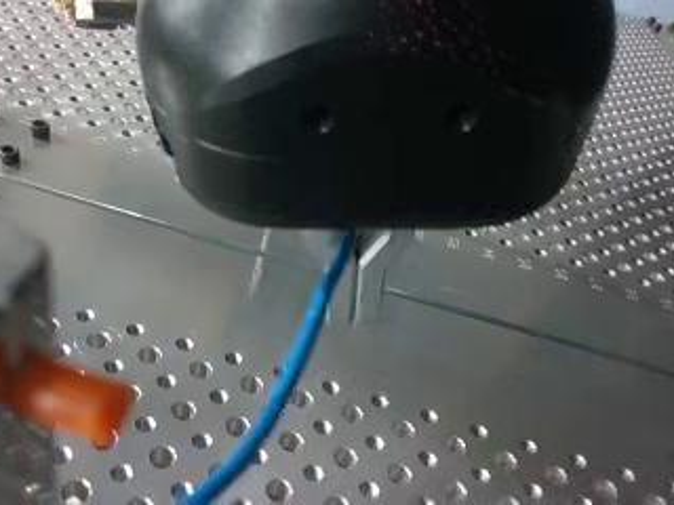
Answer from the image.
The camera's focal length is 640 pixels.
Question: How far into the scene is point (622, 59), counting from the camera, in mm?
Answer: 716 mm.

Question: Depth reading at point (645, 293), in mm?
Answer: 361 mm.

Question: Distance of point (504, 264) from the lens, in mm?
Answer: 348 mm.

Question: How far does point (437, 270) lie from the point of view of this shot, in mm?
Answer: 328 mm.

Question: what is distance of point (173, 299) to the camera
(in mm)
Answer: 264 mm.

